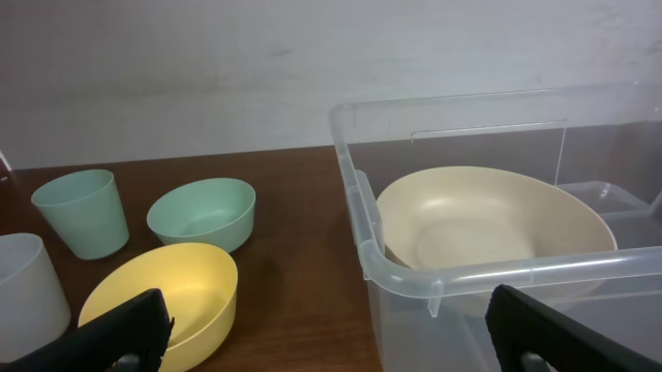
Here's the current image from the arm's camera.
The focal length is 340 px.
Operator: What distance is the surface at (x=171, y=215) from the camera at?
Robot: Along the camera's viewing axis, the surface at (x=171, y=215) is 39.2 cm out.
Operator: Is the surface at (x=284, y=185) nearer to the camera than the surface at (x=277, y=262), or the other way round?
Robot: Looking at the surface at (x=277, y=262) and the surface at (x=284, y=185), what sits nearer the lens is the surface at (x=277, y=262).
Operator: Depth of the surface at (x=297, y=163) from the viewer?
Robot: The surface at (x=297, y=163) has a depth from the camera of 56.7 cm.
